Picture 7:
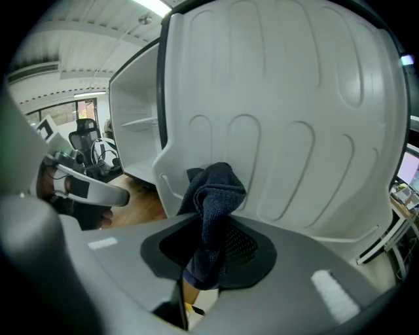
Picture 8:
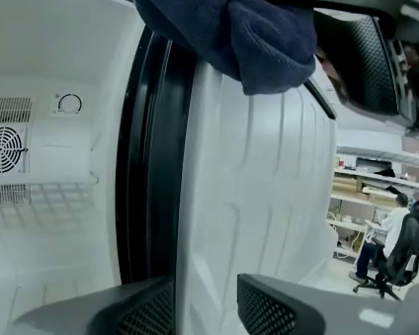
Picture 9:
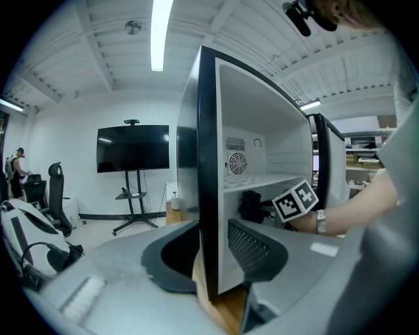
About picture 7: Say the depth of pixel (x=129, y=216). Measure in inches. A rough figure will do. 10
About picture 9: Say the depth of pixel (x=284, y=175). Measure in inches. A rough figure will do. 13
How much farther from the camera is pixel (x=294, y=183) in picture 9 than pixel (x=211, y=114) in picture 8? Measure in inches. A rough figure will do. 8
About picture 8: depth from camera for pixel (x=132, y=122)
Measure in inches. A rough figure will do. 4
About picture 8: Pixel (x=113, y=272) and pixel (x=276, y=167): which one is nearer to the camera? pixel (x=113, y=272)
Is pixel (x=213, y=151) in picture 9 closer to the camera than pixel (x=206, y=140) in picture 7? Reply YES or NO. YES
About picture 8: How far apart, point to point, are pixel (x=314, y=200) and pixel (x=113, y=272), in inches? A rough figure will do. 13
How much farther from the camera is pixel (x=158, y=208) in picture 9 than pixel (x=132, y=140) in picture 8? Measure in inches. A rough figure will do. 65
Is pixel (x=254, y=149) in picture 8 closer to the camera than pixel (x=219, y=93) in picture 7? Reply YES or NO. NO
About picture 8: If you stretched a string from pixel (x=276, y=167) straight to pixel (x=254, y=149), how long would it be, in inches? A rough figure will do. 2
